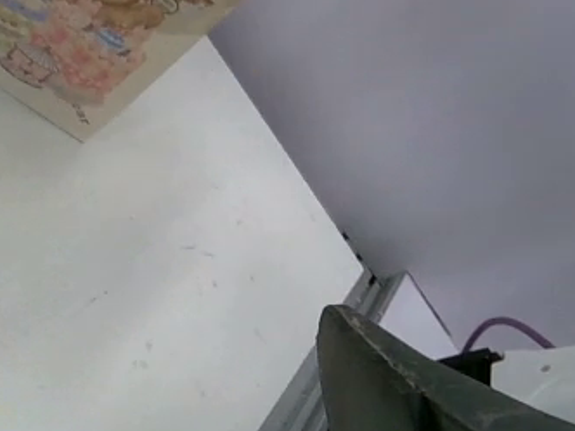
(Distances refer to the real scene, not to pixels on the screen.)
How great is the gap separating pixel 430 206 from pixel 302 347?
254 millimetres

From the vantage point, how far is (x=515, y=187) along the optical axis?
747mm

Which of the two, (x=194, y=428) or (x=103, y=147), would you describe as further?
(x=103, y=147)

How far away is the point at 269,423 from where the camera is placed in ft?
1.751

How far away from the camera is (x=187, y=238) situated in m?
0.555

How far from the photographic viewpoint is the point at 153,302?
0.490m

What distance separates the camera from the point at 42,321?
40.6 centimetres

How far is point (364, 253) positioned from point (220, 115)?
26.1 centimetres

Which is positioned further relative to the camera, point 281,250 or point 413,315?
point 413,315

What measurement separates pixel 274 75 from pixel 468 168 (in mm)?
231

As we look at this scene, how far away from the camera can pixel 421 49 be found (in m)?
0.722

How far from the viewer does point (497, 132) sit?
0.731 m

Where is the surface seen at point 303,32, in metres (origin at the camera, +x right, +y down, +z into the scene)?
(0.015, -0.197, 0.753)

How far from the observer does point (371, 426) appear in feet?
0.367

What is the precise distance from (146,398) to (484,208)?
45.7cm

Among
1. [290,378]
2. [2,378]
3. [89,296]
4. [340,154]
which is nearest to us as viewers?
[2,378]

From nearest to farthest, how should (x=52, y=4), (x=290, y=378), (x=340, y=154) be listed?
(x=52, y=4)
(x=290, y=378)
(x=340, y=154)

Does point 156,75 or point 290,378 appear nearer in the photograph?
point 156,75

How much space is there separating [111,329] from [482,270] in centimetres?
47.9

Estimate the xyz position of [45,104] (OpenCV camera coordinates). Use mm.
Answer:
(-173, -80, 472)

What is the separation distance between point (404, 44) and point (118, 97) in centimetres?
36.0

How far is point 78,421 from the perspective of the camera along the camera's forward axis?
0.395 metres

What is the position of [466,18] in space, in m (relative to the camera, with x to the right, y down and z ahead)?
(0.169, -0.190, 0.699)
